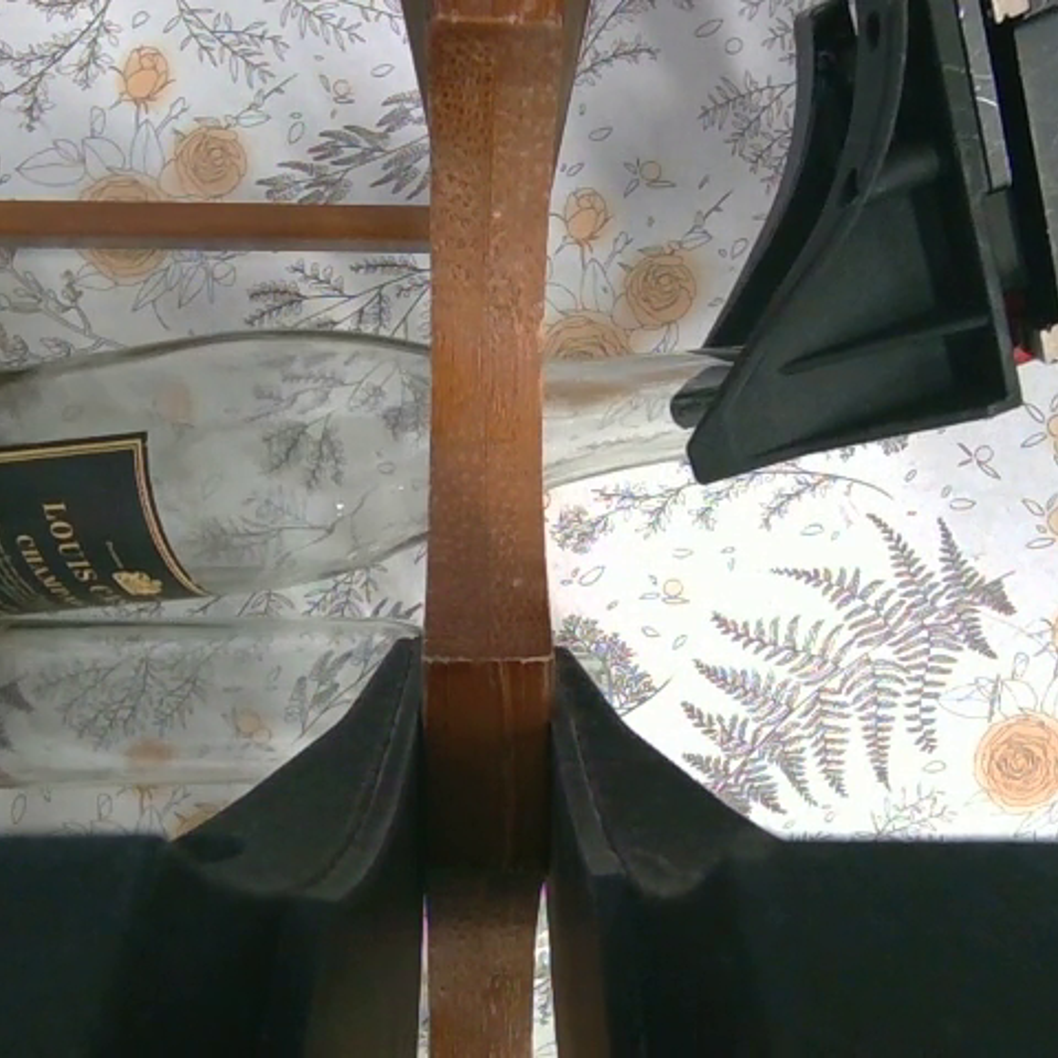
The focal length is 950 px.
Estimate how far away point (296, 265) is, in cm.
35.9
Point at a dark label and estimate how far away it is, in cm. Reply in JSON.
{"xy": [38, 516], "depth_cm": 28.2}
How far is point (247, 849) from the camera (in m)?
0.071
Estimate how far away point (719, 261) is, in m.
0.361
